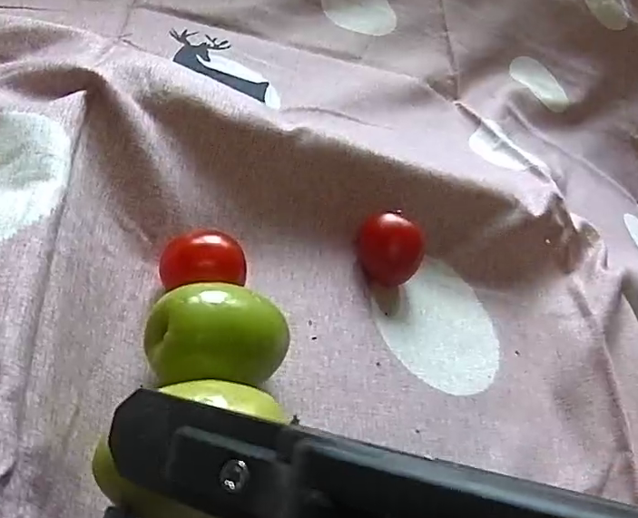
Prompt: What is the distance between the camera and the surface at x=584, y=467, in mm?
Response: 206mm

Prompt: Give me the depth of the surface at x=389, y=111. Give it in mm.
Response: 350mm

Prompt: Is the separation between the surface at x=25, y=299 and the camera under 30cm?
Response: yes

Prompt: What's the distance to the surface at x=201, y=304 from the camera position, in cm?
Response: 14.6cm

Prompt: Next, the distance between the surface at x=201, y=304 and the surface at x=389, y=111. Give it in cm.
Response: 24.4cm

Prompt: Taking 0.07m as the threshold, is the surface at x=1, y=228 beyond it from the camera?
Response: yes

